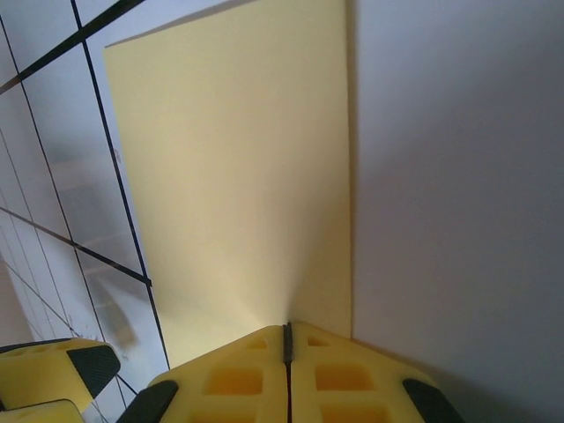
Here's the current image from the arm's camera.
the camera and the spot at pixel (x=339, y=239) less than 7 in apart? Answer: yep
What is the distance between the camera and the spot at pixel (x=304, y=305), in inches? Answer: ~3.5 in
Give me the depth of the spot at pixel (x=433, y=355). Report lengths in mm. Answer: ~67 mm
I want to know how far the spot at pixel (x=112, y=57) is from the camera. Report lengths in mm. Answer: ~115 mm
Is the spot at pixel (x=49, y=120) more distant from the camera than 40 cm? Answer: nope
